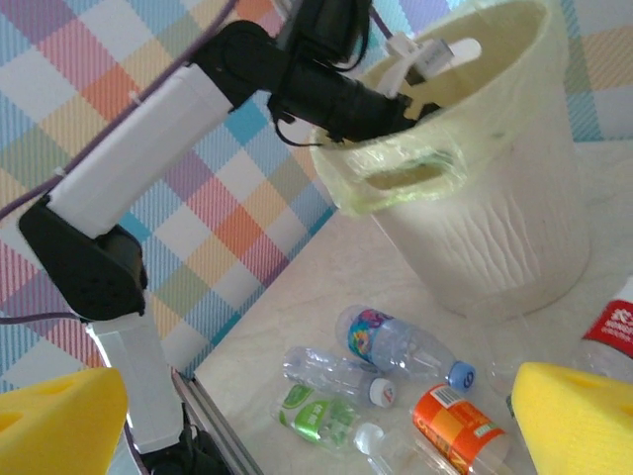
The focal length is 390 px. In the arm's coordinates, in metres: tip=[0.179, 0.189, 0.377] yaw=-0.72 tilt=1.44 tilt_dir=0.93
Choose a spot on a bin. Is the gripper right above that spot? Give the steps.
Bin: pixel (495, 198)
Going straight down, the gripper lands: below the picture
Offset right in the picture ≈ 0.094 m
Offset up in the picture ≈ 0.269 m
Picture right, in the arm's axes = (cos(yaw), sin(yaw)) = (cos(-0.72), sin(-0.72)) = (0.752, -0.659)
Picture up, in the arm's axes = (-sin(yaw), cos(yaw)) = (0.659, 0.752)
Move = offset right × picture right + offset up × picture up = 0.094 × (0.752, -0.659) + 0.269 × (0.659, 0.752) = (0.248, 0.140) m
New position = tip + move = (0.179, 0.189) + (0.248, 0.140) = (0.427, 0.329) m
Distance to move = √(0.248² + 0.140²) = 0.285 m
Lined up (within 0.02 m)? 0.285 ≥ 0.02, so no
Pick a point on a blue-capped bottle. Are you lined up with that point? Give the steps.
Blue-capped bottle: pixel (396, 346)
Going straight down, the gripper lands: below the picture
Offset right in the picture ≈ -0.076 m
Offset up in the picture ≈ 0.269 m
Picture right, in the arm's axes = (cos(yaw), sin(yaw)) = (cos(-0.72), sin(-0.72)) = (0.752, -0.659)
Picture up, in the arm's axes = (-sin(yaw), cos(yaw)) = (0.659, 0.752)
Move = offset right × picture right + offset up × picture up = -0.076 × (0.752, -0.659) + 0.269 × (0.659, 0.752) = (0.120, 0.252) m
New position = tip + move = (0.179, 0.189) + (0.120, 0.252) = (0.299, 0.441) m
Distance to move = √(0.120² + 0.252²) = 0.279 m
Lined up (within 0.02 m)? 0.279 ≥ 0.02, so no
